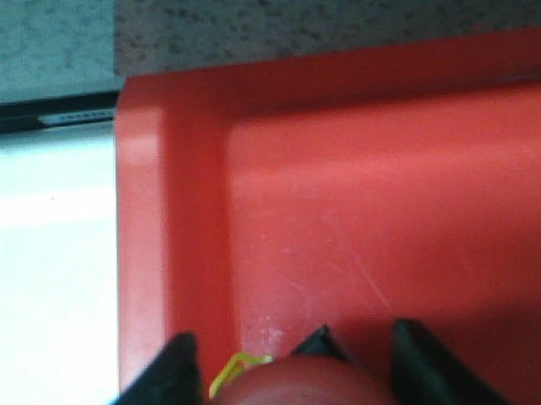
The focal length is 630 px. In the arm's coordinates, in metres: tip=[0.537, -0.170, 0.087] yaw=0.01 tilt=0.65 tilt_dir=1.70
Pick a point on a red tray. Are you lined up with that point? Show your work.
Red tray: at (358, 190)
Going straight down, the gripper lands at: (305, 377)
Offset right in the picture ≈ 0.012 m
Offset up in the picture ≈ 0.053 m
Picture right, in the arm's axes = (cos(yaw), sin(yaw)) = (cos(0.01), sin(0.01)) = (1.000, 0.010)
Picture up, in the arm's axes = (-sin(yaw), cos(yaw)) = (-0.010, 1.000)
Move = offset right × picture right + offset up × picture up = 0.012 × (1.000, 0.010) + 0.053 × (-0.010, 1.000) = (0.011, 0.053) m
New position = tip + move = (0.537, -0.170) + (0.011, 0.053) = (0.548, -0.117) m
Length of the move = √(0.011² + 0.053²) = 0.054 m
Lined up (within 0.02 m)? 0.054 ≥ 0.02, so no
